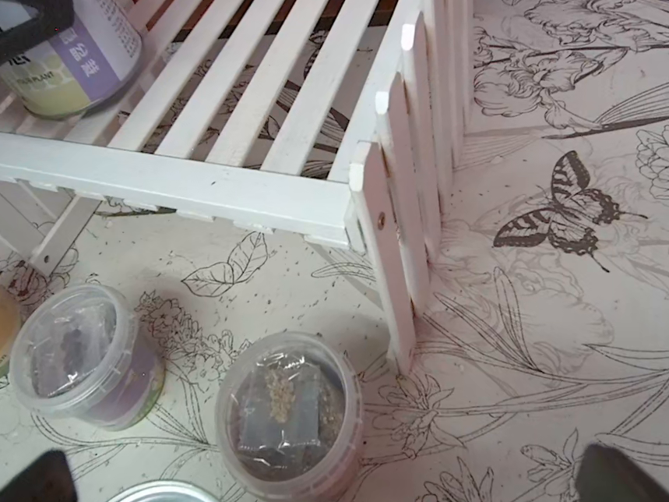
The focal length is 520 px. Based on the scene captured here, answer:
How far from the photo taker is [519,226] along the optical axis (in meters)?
0.347

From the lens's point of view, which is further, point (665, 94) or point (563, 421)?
point (665, 94)

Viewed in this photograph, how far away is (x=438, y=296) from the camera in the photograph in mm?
335

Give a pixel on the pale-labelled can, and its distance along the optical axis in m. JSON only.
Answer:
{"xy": [68, 46], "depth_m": 0.247}

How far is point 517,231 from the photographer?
0.346 m

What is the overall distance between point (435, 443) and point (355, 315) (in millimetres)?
84

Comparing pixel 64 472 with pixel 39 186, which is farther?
pixel 39 186

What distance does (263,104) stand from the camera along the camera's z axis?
0.860 feet

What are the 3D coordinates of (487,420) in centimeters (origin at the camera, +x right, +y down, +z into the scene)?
(8.2, 8.2, 29.4)

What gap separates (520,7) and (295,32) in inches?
10.57

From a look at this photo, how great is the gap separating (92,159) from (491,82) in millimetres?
309

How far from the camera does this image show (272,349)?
26.9cm

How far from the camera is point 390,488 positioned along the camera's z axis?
0.289 meters

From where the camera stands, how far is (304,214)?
20.8 cm

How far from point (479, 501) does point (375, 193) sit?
168 millimetres

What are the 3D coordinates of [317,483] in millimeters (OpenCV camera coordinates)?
(-8, 91, 237)

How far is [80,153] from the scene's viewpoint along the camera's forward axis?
25.7 centimetres

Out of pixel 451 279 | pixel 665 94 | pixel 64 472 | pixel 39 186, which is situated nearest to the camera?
pixel 64 472
